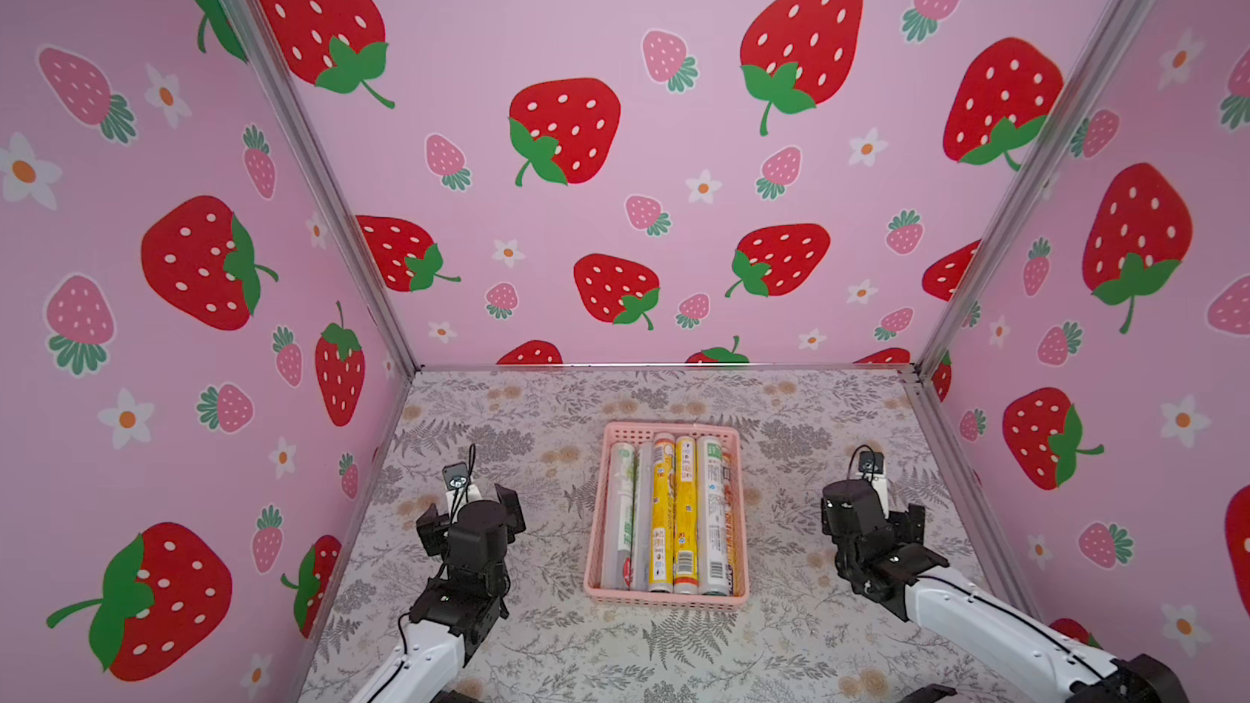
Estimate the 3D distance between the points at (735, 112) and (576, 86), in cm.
25.4
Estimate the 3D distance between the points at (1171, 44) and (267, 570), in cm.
142.0
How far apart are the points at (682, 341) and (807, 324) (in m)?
0.278
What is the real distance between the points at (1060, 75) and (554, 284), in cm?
89.9
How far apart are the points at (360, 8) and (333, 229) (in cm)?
35.1
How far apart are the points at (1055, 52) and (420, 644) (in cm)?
116.4
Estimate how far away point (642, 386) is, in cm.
120.7
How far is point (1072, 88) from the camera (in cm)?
81.8
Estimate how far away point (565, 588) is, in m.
0.914
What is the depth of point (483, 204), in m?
0.983
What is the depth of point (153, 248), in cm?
60.7
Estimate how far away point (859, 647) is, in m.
0.853
